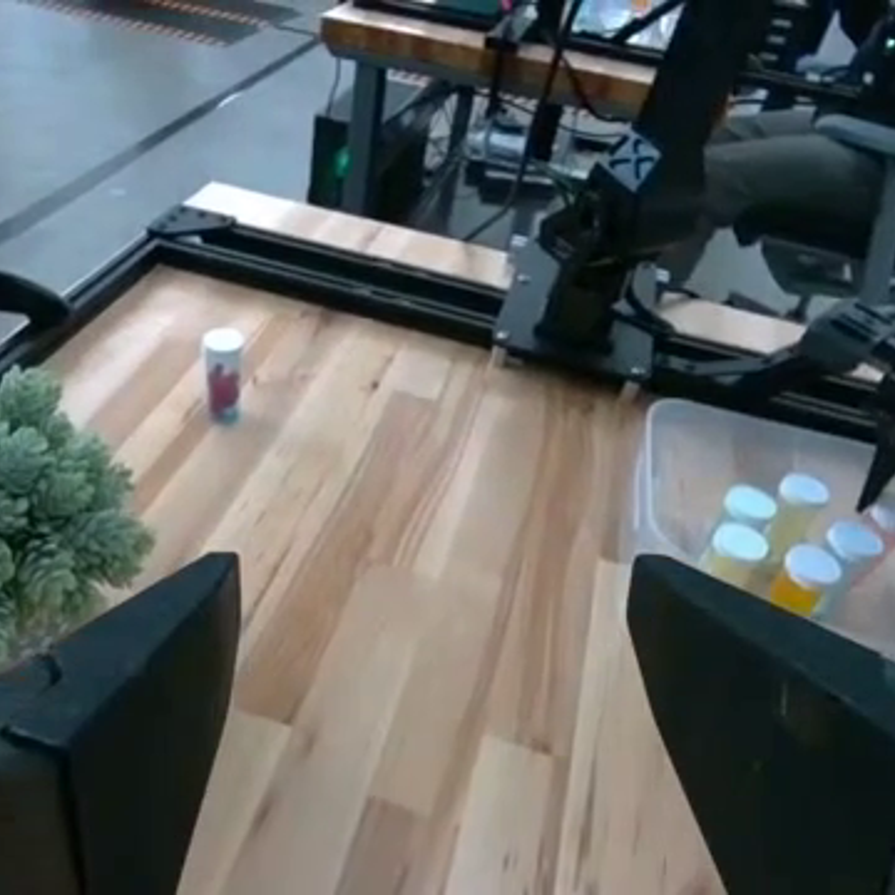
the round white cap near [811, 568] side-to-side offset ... 21.2 cm right
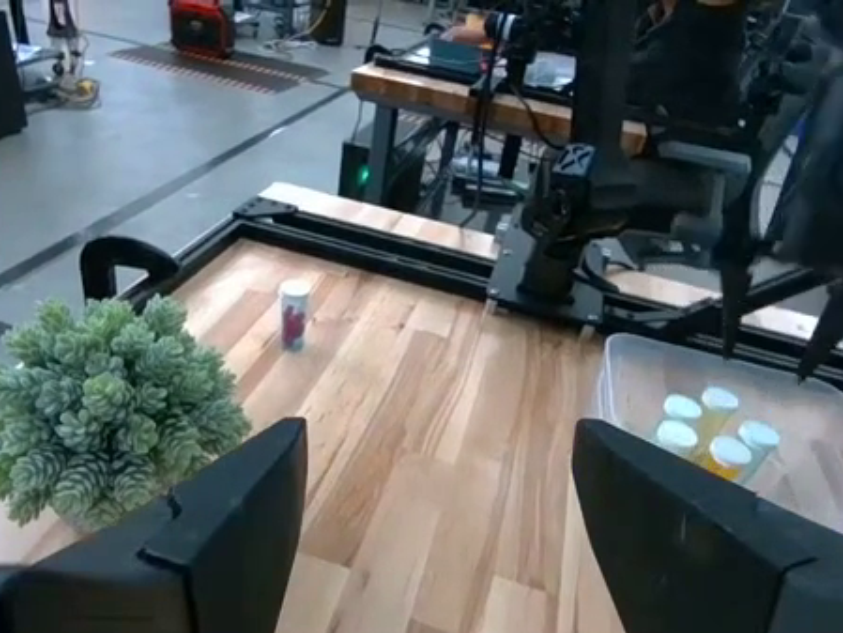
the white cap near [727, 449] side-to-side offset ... 22.3 cm right
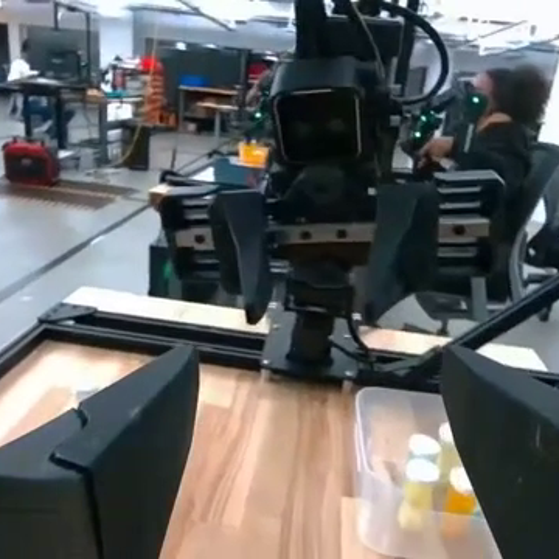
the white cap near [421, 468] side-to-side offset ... 10.6 cm right
